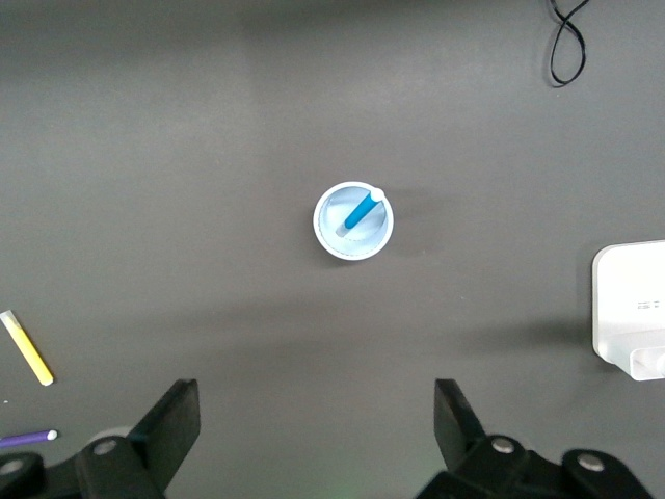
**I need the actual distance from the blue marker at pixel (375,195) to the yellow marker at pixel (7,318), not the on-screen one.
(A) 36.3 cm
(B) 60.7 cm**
(B)

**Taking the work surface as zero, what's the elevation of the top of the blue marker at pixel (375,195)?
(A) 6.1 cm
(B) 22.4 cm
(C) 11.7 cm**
(C)

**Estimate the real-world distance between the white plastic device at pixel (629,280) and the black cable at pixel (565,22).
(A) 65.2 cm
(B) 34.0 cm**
(B)

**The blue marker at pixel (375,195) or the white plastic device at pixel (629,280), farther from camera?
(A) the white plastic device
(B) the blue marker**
(A)

